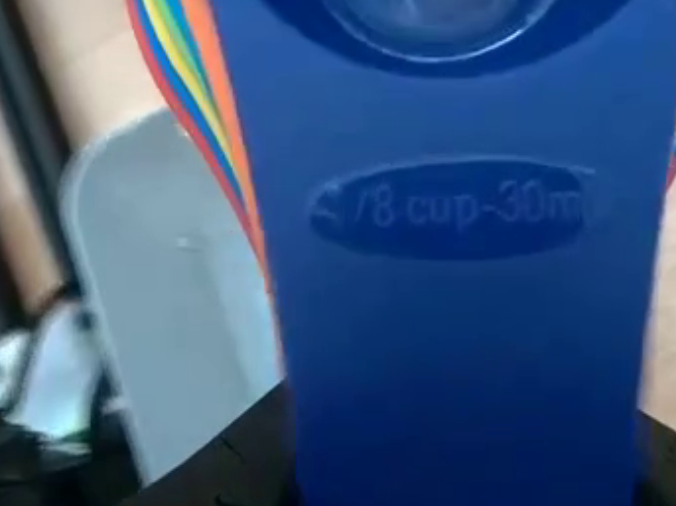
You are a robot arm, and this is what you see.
When the pale basket at (x=154, y=290) and the surface at (x=531, y=402) are compared by distance to the camera, the closer is the surface at (x=531, y=402).
The real-world distance between the pale basket at (x=154, y=290) and the dark blue top handle at (x=458, y=406) is approximately 208 millimeters.
From the camera's viewpoint, the farther of the surface at (x=225, y=247) and the dark blue top handle at (x=458, y=406) is the surface at (x=225, y=247).
From where the picture was taken, the surface at (x=133, y=237) is about 252 millimeters away.
The surface at (x=316, y=475) has a depth from the camera of 64 millimeters.
